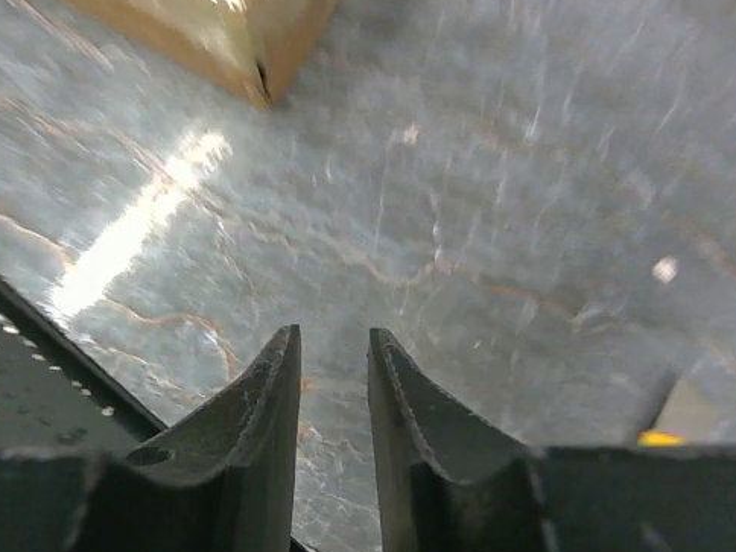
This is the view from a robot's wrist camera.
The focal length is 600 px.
Prompt: Distance to point column 592, row 216 exceeds distance to point column 437, row 529 by how much in inches?
Response: 5.6in

Prompt: How far does point column 352, row 304 lie from the point of view of this shot in inches?
Response: 7.7in

Prompt: Distance from point column 703, row 171 to point column 352, row 304 in inches?
Response: 5.1in

Prompt: What is the distance between the camera and point column 703, row 171 in inches?
Response: 8.1in

Prompt: What distance separates point column 569, row 213 from the camera in inches?
Response: 8.0in

Prompt: What distance is point column 387, row 163 from the camera at in inches?
Response: 7.7in

